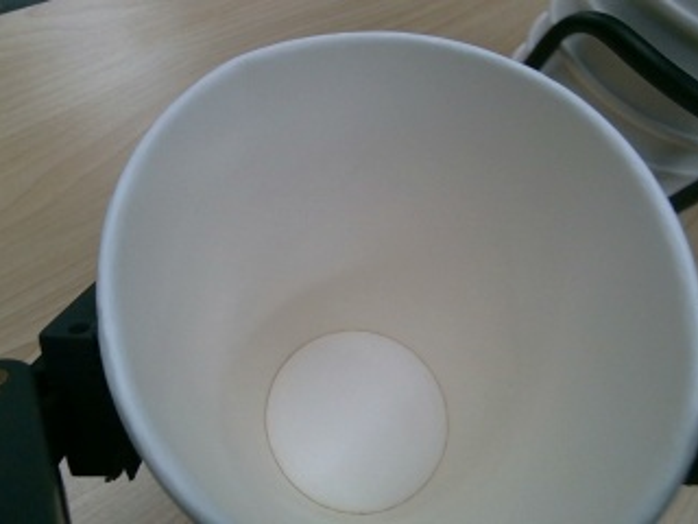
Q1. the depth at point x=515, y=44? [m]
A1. 0.349 m

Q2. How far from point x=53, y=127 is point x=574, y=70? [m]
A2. 0.235 m

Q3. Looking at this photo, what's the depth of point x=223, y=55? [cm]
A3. 28.1 cm

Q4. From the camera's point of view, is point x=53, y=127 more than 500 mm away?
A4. no

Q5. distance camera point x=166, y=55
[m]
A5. 0.271 m

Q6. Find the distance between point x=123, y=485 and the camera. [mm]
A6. 167 mm

